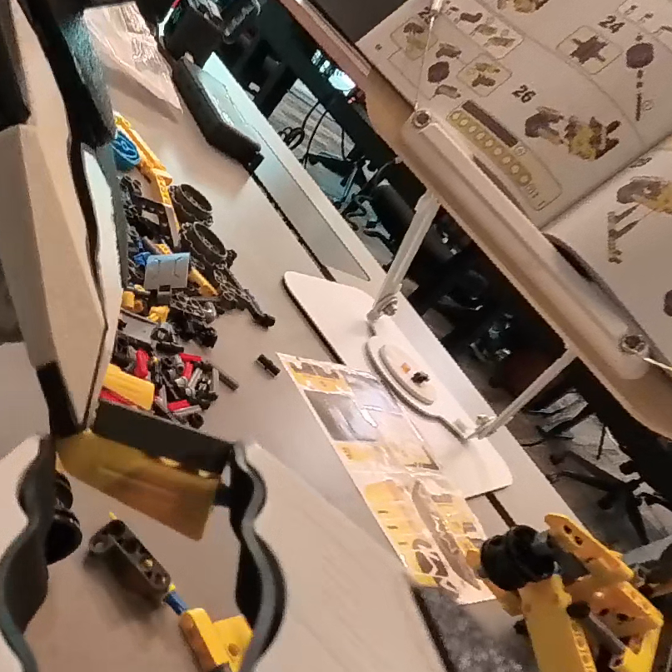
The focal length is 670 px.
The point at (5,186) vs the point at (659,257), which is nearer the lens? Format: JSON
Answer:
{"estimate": "point at (5,186)"}
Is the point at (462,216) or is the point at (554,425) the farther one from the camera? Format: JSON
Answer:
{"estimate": "point at (554,425)"}
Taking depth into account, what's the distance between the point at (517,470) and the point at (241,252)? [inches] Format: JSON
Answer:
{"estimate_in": 12.7}
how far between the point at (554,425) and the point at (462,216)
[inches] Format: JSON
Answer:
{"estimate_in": 166.6}
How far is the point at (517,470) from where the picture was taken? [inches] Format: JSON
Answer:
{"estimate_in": 26.1}
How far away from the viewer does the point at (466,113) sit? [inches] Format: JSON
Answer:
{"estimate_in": 19.9}
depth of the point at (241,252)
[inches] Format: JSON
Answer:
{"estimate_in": 21.6}
